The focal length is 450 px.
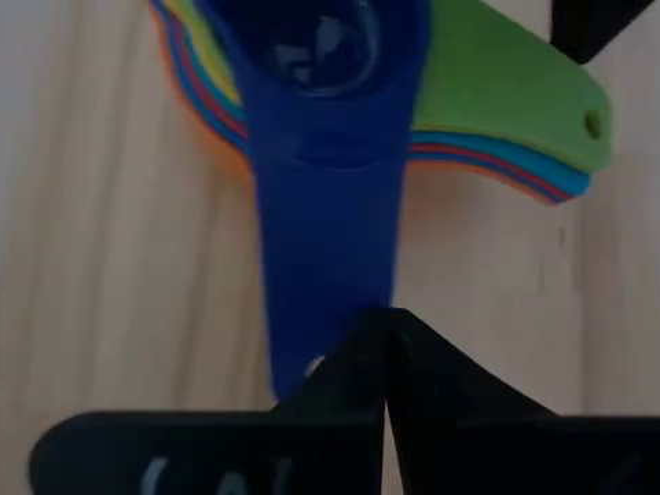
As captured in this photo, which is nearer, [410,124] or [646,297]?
[410,124]

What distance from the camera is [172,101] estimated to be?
175 millimetres

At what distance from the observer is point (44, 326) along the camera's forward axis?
0.512 ft

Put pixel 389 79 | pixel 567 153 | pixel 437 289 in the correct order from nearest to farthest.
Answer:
1. pixel 389 79
2. pixel 567 153
3. pixel 437 289

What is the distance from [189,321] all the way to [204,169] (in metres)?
0.057

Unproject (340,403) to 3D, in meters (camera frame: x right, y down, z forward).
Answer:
(0.001, 0.021, 0.060)

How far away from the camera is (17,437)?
15.0 cm

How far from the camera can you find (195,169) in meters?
0.173

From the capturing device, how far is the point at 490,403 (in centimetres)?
5.9

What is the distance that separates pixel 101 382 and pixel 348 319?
0.100m

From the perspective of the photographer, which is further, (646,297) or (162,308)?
(646,297)

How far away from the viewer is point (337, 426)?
0.035m

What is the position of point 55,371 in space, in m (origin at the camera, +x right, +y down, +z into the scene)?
(-0.094, 0.043, 0.155)

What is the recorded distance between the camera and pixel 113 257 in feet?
0.535

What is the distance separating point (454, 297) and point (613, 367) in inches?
3.27

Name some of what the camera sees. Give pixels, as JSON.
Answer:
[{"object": "dark blue cup", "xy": [318, 55]}]

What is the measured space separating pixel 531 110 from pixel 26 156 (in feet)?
0.560

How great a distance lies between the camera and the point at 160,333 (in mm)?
162
